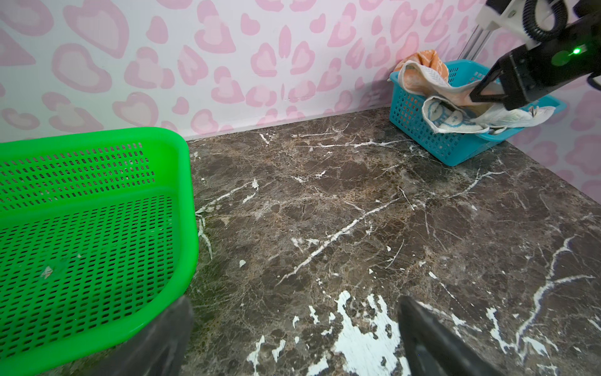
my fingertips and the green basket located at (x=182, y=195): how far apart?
20 centimeters
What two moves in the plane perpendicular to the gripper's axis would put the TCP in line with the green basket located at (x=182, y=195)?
left by 13 centimeters, down by 3 centimeters
